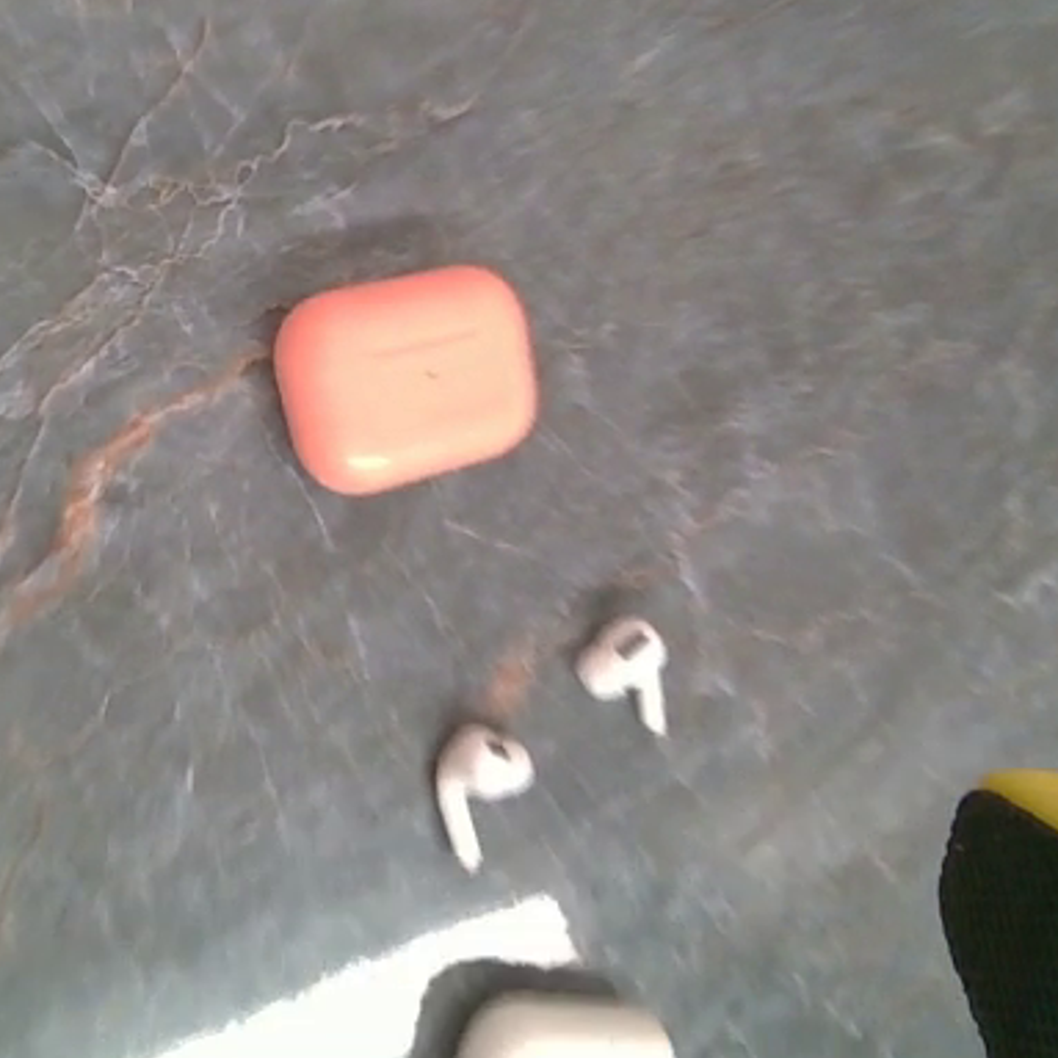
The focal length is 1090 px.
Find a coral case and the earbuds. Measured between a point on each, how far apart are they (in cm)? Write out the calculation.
Coral case: at (404, 377), depth ≈ 23.4 cm
Earbuds: at (479, 780), depth ≈ 25.3 cm
Gap in the image plane ≈ 9.5 cm
Depth gap = 25.3 - 23.4 = 1.9 cm
Distance = sqrt(gap in the image plane^2 + depth gap^2) = sqrt(9.5^2 + 1.9^2) = 9.7 cm
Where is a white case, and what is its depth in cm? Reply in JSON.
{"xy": [559, 1037], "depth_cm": 25.8}
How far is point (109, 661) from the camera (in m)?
0.23
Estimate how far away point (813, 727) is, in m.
0.32
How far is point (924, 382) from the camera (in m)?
0.34
